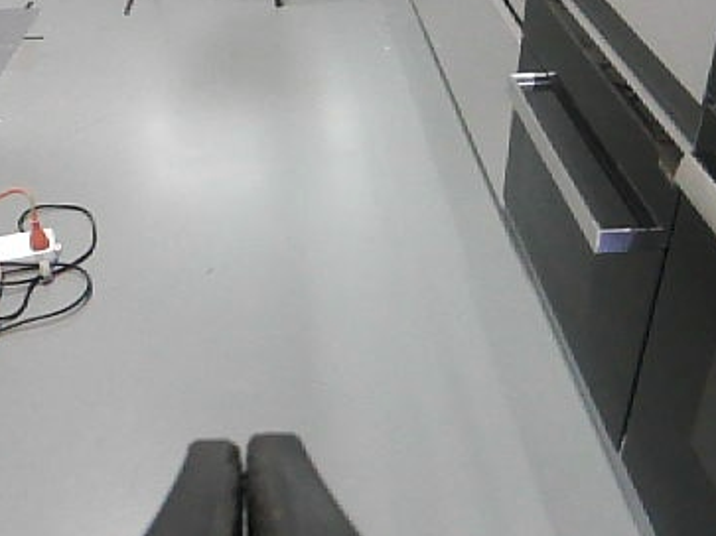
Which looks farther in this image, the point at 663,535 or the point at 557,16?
the point at 557,16

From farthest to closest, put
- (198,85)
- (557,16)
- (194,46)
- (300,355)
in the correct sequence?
(194,46) > (198,85) > (300,355) > (557,16)

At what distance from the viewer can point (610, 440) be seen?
4.414 feet

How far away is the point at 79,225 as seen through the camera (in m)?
1.85

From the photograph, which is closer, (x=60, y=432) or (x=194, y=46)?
(x=60, y=432)

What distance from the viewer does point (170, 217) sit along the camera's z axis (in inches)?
73.96

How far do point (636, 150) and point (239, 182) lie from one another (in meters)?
1.03

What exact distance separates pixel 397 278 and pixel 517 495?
510 millimetres

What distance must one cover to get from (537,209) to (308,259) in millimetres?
421

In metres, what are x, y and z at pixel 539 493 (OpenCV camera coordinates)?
(0.235, 0.297, 1.329)

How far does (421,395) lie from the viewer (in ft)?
4.85

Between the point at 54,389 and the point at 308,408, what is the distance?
0.39m

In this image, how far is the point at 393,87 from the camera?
2.40 meters

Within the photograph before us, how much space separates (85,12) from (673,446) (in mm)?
2276

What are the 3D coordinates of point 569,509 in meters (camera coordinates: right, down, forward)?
(0.268, 0.311, 1.308)

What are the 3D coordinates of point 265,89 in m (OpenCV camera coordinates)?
(-0.227, -0.440, 2.386)

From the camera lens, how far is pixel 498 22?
1.73m

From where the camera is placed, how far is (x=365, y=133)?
2.19 meters

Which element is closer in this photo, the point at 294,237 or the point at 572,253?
the point at 572,253

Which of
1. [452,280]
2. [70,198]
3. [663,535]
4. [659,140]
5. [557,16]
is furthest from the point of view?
[70,198]

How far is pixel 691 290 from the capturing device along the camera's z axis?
1.03 meters

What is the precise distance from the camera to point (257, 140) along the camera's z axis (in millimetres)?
2161

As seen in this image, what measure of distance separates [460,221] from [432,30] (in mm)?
766
